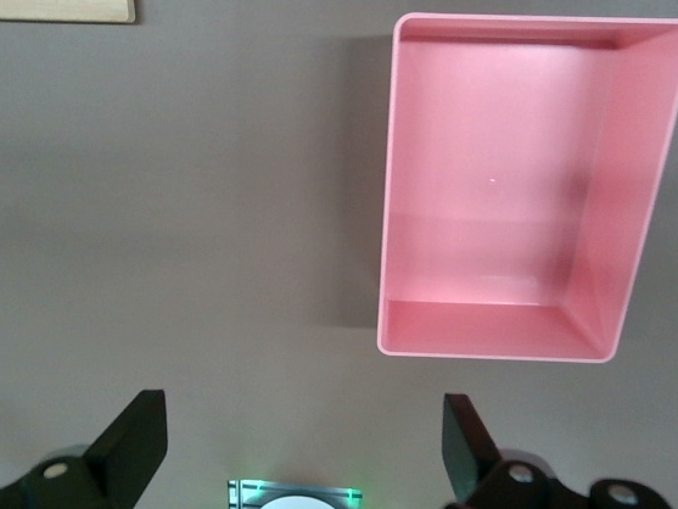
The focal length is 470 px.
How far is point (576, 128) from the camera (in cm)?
49.5
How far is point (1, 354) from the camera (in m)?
0.624
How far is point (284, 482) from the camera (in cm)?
68.1
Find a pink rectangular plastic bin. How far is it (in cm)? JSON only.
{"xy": [530, 124], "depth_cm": 49.5}
